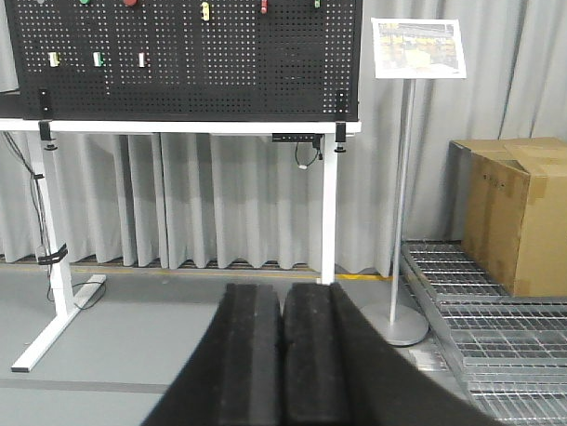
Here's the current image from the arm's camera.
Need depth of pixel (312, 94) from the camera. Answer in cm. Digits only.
133

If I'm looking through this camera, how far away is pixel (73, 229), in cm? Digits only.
232

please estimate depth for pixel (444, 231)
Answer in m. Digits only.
2.36

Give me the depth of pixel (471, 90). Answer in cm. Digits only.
209

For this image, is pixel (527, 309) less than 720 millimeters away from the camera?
No.

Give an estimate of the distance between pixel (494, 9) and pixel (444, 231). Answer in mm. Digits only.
1048

